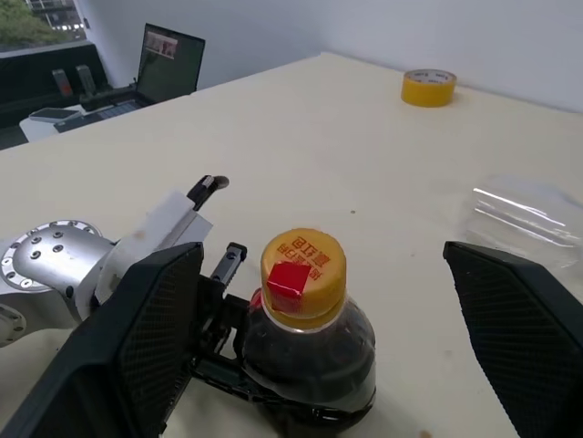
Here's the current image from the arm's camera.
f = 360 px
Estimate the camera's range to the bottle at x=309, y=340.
~14.0 centimetres.
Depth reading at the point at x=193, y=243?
~10.1 centimetres.
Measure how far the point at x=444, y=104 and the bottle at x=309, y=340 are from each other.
~57.8 centimetres.
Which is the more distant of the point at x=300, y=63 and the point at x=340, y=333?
The point at x=300, y=63.
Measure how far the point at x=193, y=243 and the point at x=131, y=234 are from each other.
~7.3 centimetres.
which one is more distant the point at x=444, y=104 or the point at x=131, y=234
The point at x=444, y=104.
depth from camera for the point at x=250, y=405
~23.4 centimetres.
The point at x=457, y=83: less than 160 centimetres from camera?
Yes.
